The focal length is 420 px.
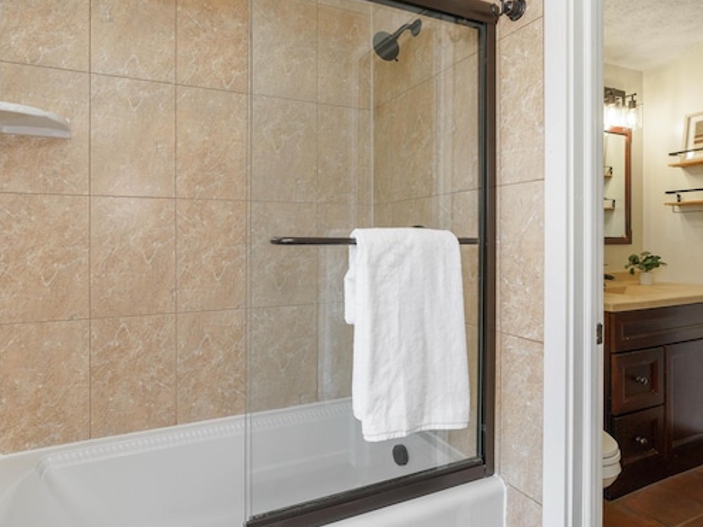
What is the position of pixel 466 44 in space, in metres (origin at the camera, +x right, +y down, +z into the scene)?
(0.35, -0.68, 1.34)

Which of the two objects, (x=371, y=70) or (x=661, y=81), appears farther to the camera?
(x=661, y=81)

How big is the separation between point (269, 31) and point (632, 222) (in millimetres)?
2924

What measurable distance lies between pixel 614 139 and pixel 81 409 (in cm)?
332

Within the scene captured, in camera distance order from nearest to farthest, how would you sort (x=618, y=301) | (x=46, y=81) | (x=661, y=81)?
(x=46, y=81)
(x=618, y=301)
(x=661, y=81)

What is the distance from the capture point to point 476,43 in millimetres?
1336

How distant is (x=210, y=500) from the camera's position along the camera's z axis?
1.56 metres

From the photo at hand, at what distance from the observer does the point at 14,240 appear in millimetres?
1337

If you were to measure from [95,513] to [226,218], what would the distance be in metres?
1.13

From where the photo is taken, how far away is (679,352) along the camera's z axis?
7.53 ft

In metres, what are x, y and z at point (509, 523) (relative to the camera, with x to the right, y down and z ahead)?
(0.46, 0.78, 1.34)

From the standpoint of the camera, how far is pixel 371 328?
1133 mm

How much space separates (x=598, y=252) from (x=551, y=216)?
150mm

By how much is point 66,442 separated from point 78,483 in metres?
0.16

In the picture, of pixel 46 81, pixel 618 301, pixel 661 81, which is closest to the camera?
pixel 46 81

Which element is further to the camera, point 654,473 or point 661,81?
point 661,81

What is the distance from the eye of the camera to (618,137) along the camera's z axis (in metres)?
2.94

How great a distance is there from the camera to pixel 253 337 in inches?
43.9

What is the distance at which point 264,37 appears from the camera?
108 centimetres

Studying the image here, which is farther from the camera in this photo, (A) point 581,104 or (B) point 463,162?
(B) point 463,162

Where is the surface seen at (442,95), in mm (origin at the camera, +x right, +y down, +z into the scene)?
(282, -532, 1360)

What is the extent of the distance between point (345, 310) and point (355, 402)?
0.81 feet

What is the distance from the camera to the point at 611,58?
291 cm
